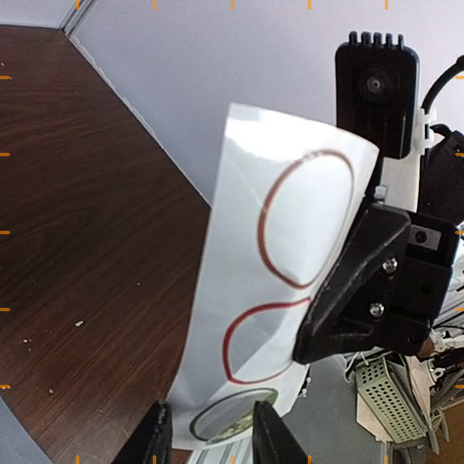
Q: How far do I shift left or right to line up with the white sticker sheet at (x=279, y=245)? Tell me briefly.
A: That's 12 mm right.
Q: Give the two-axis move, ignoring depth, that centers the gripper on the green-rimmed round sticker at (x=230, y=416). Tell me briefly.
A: About 5 mm right and 0 mm down.
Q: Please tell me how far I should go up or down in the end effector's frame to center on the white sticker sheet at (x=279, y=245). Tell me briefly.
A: Shift 61 mm up to line up.
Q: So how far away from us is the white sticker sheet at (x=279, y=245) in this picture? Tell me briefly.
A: 62 mm, roughly.
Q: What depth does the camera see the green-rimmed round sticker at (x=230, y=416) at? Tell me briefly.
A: It's 93 mm away.
